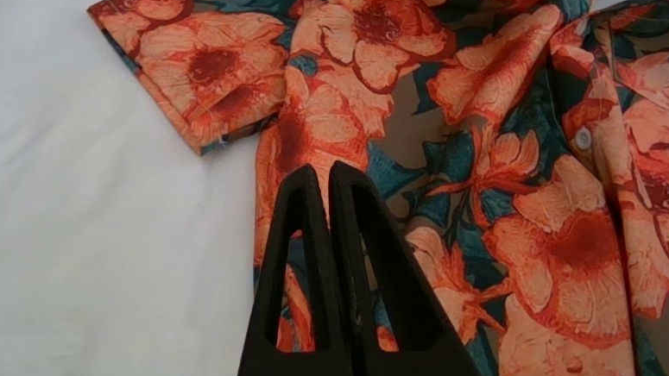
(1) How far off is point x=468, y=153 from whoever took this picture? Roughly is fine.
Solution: Roughly 33 cm from the viewpoint.
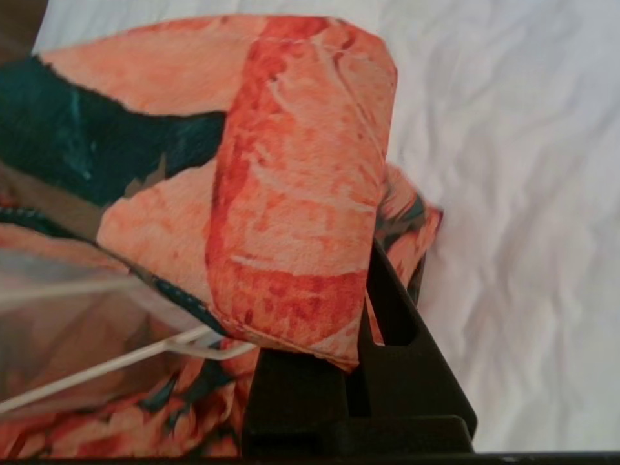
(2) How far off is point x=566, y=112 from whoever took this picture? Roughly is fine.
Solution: Roughly 33 cm from the viewpoint.
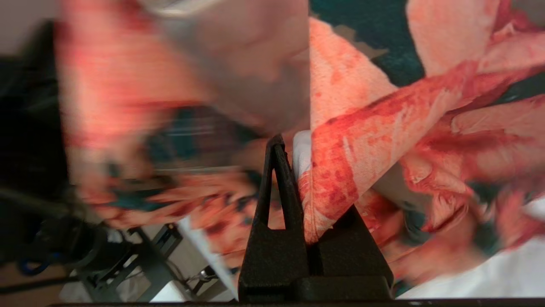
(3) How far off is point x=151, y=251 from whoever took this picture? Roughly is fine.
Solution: Roughly 58 cm from the viewpoint.
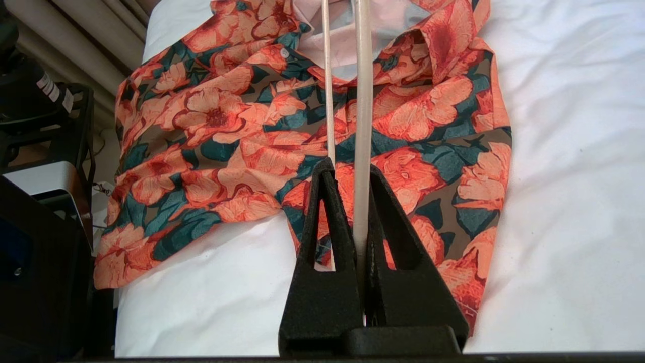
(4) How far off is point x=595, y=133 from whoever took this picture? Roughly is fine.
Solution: Roughly 25 cm from the viewpoint.
